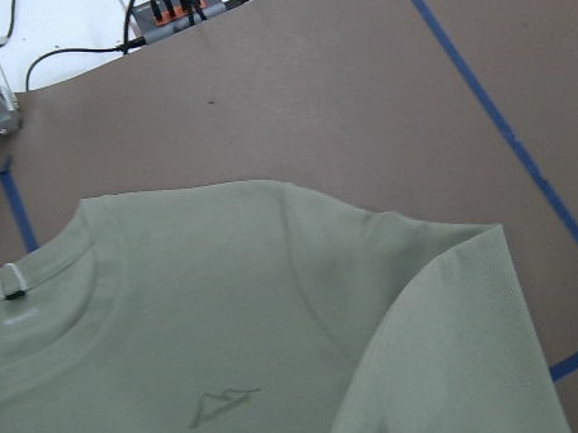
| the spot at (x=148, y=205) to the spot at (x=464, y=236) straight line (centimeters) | 25.7 |
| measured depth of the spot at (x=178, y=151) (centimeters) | 49.3 |
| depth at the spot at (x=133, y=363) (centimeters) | 44.0 |
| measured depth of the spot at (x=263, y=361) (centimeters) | 44.2 |
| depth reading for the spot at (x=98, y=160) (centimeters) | 48.9 |
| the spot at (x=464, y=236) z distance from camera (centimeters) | 47.7 |
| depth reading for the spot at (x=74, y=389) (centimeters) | 43.3 |
